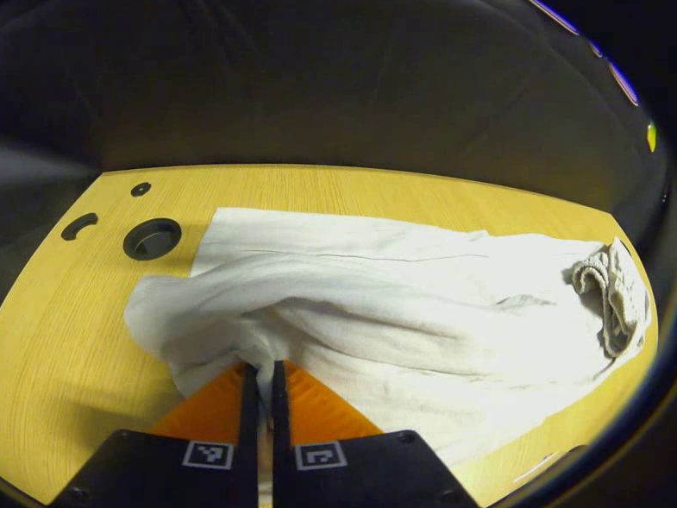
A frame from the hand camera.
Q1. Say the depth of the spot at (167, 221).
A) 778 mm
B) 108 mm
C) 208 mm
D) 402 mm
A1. C

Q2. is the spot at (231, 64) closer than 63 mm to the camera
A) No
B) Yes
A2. A

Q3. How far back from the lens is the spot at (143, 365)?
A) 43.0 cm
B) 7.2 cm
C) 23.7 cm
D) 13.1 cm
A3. D

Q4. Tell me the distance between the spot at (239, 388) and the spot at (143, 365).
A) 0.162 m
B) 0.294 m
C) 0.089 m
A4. C

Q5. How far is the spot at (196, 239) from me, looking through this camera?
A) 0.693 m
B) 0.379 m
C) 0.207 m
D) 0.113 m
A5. C

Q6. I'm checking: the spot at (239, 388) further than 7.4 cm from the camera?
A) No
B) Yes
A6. B

